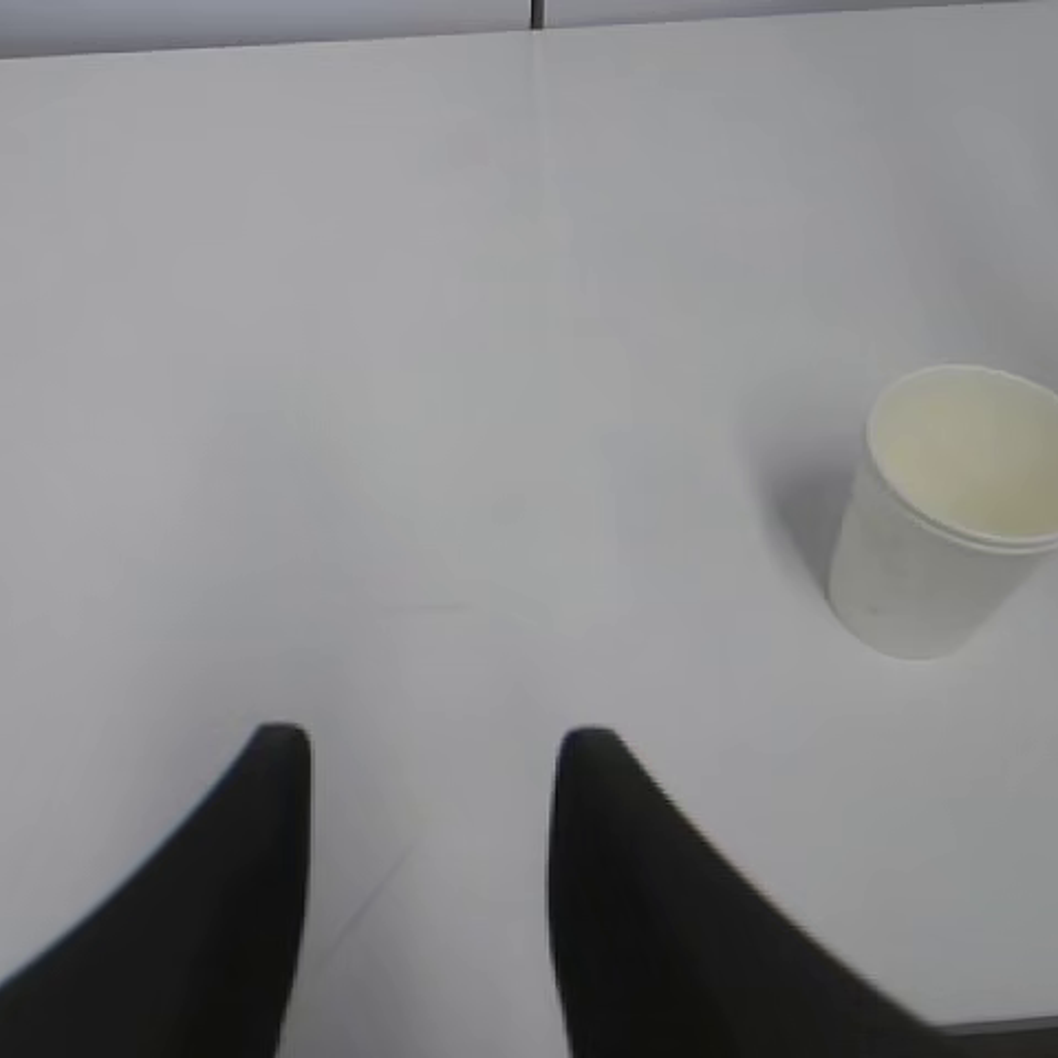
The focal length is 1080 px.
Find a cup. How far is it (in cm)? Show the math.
Position in the image: (979, 474)
Edges: (832, 601), (1056, 395)
Span in pixels = √((1056 - 832)² + (601 - 395)²) = 304 px
Physical span ≈ 10.2 cm
Depth = focal length × physical span / span in pixels = 1080 × 10.2 / 304 = 36.2 cm
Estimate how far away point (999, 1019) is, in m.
0.313
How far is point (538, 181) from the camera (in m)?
0.573
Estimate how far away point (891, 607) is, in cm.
38.1
